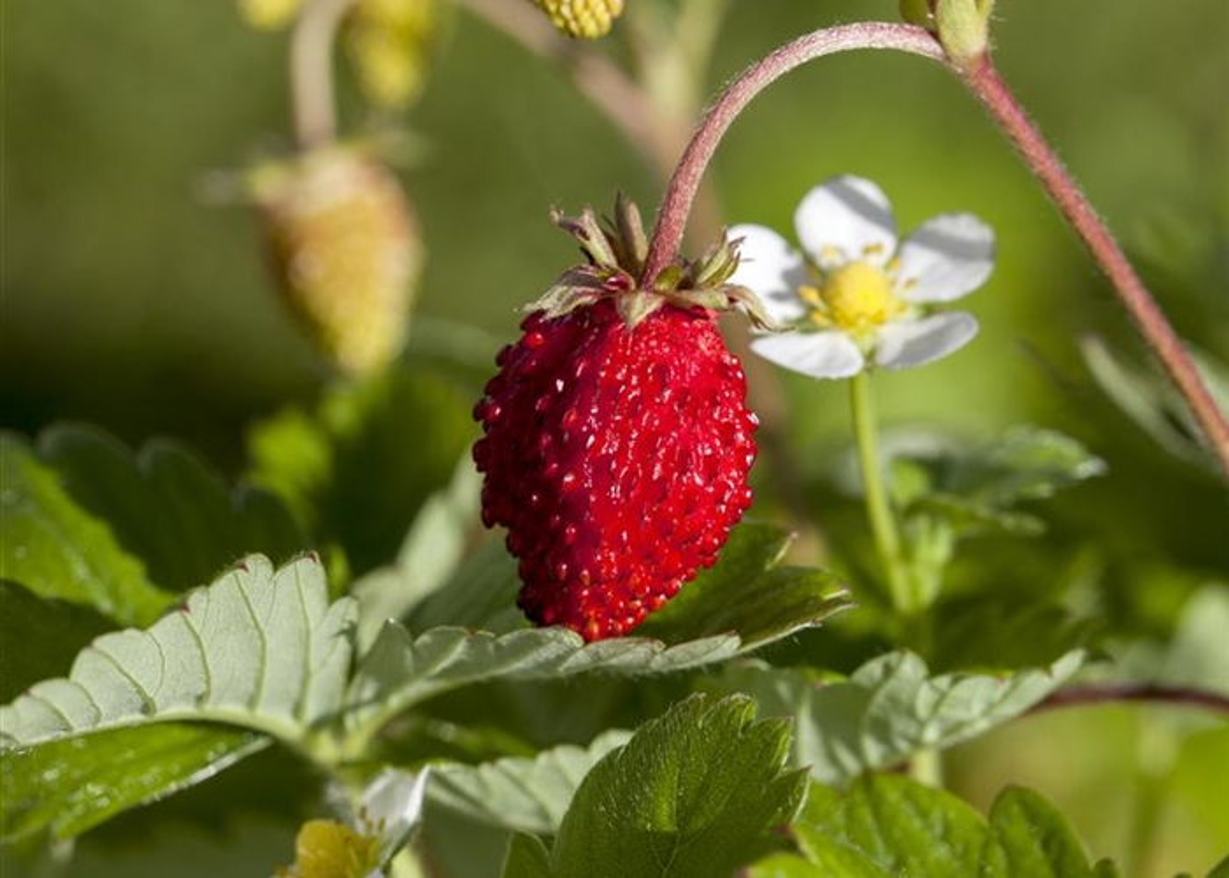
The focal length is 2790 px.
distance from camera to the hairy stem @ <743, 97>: 13 centimeters
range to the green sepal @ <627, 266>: 14 centimeters
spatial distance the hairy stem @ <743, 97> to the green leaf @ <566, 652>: 3 centimeters
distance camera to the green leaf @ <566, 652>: 13 centimeters
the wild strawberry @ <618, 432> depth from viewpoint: 14 centimeters
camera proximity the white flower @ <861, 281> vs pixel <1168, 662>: The white flower @ <861, 281>
